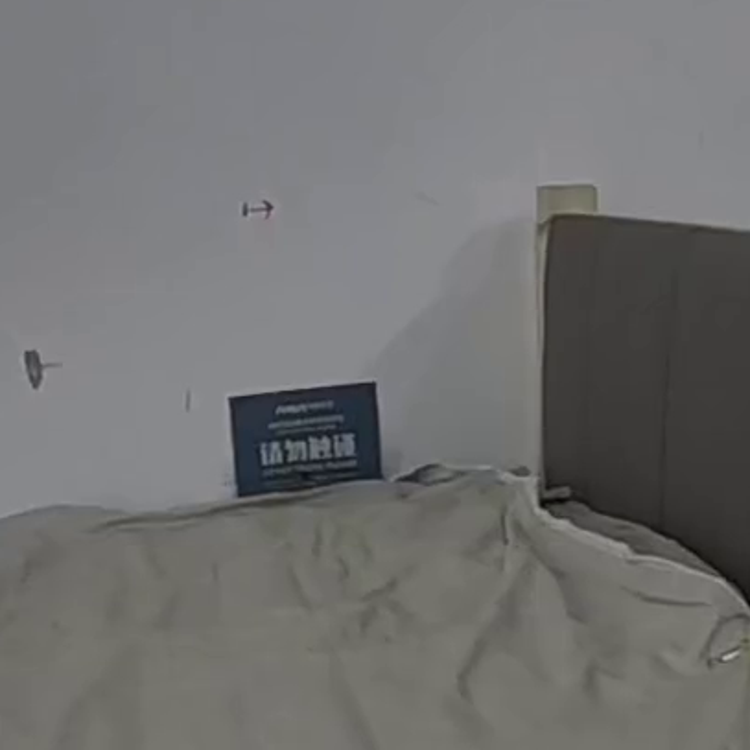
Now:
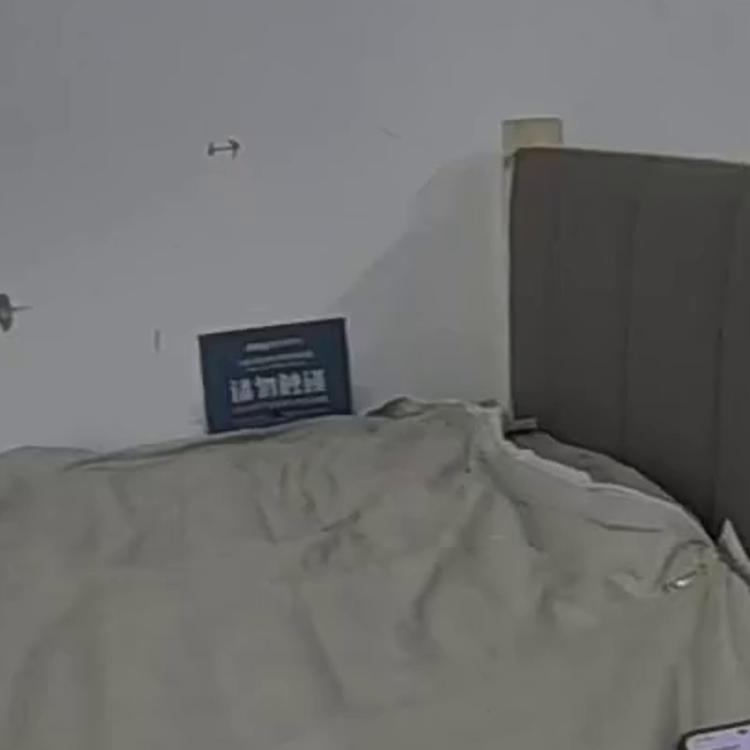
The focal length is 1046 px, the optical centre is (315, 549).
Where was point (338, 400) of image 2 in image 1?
[368, 465]
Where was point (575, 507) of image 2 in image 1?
[616, 579]
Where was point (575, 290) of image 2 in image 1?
[613, 358]
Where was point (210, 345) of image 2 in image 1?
[240, 407]
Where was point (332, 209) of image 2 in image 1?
[366, 272]
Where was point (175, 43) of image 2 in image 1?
[213, 102]
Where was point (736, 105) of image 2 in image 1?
out of view
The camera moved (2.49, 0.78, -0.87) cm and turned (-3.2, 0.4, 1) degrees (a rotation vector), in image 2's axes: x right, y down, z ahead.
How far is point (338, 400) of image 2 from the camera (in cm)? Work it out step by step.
In image 1: (368, 465)
Lens distortion: small
Without the rotation = (368, 465) rotated by (3.2, -0.4, -1) degrees = (359, 405)
Disparity in x = 359 - 338 = 21 px
Pixels from centre = 359 - 315 = 44 px
Depth = (focal length × move right - pixels from centre × move ahead) / disparity = (1046 × 2.49 - 44 × (-0.87)) / 21 = (2604.54 - (-38.28)) / 21 = 2642.82 / 21 = 125.8 cm
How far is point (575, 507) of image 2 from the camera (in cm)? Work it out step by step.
In image 1: (616, 579)
Lens distortion: too large to triangulate
Depth ≈ 84.1 cm
